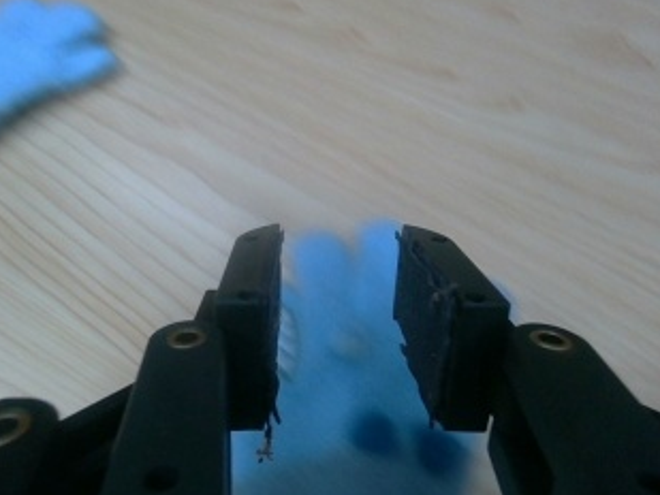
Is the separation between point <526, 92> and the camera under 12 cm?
no
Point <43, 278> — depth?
Depth: 15.4 cm.
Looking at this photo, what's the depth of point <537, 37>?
It's roughly 23.8 cm from the lens.
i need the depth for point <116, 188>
17.4 cm from the camera.
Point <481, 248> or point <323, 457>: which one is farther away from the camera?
The farther one is point <481, 248>.
